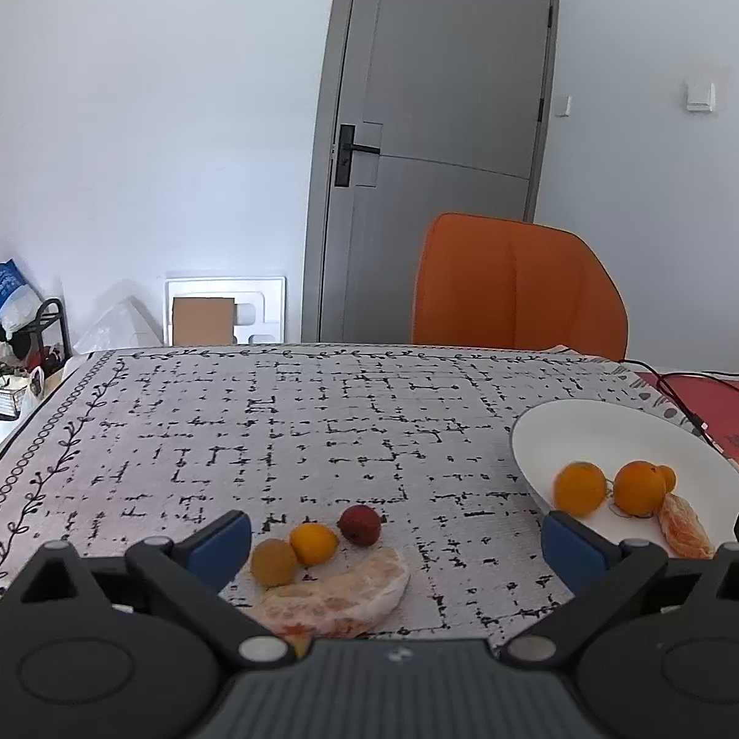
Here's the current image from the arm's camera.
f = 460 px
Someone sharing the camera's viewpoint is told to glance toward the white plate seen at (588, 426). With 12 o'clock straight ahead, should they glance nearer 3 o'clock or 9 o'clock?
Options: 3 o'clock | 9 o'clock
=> 3 o'clock
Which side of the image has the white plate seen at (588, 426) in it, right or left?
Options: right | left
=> right
